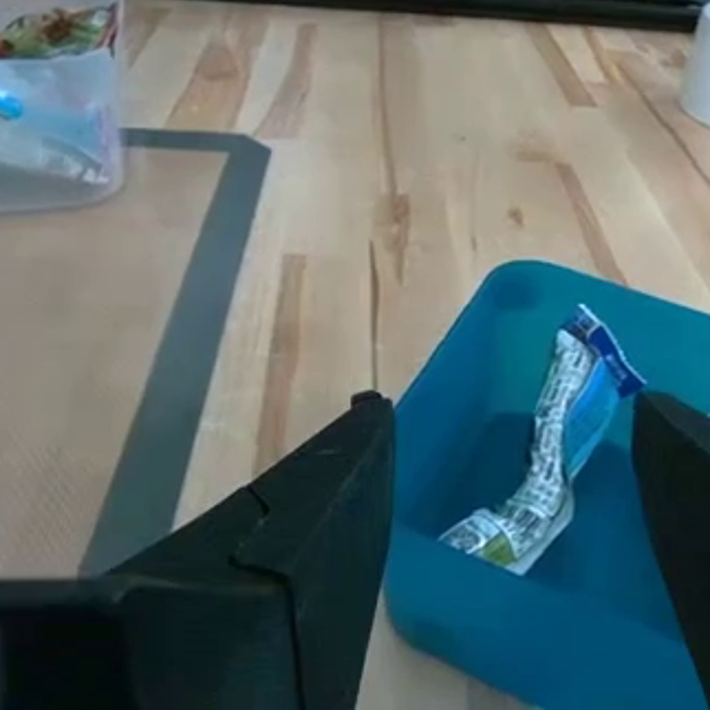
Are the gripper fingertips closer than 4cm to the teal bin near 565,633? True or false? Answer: False
